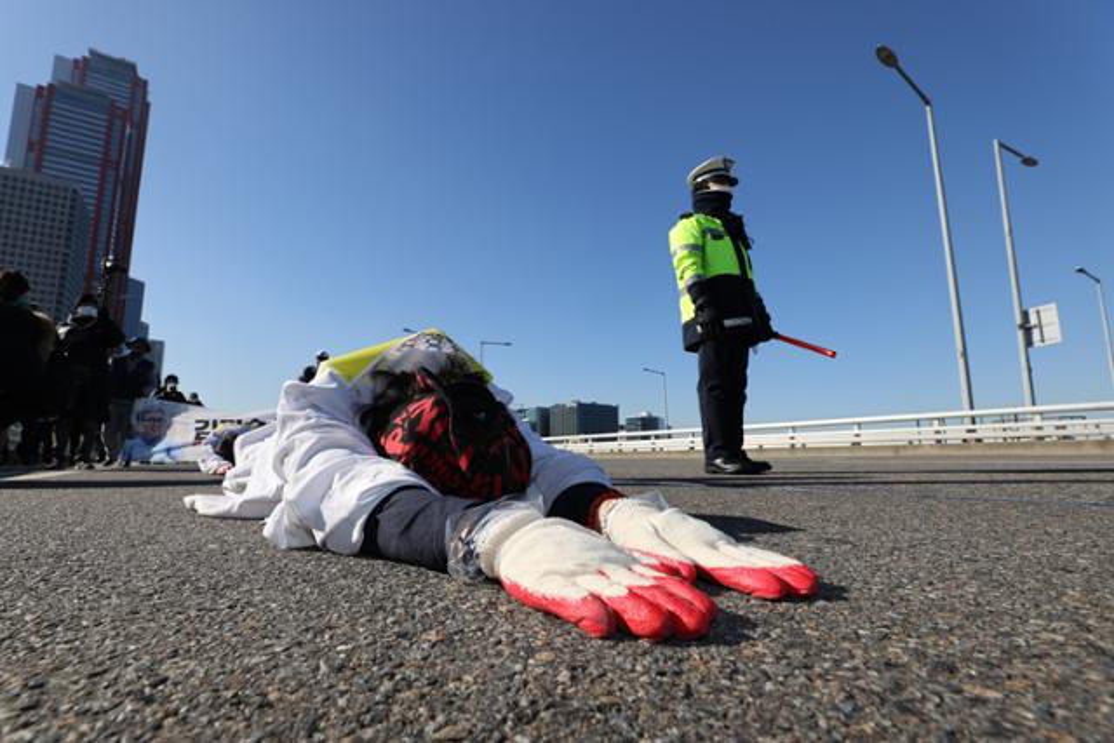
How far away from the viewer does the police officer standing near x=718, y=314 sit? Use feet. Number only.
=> 14.1
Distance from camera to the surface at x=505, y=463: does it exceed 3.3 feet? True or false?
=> True
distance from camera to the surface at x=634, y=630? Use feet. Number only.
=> 4.2
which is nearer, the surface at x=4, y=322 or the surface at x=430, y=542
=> surface at x=430, y=542
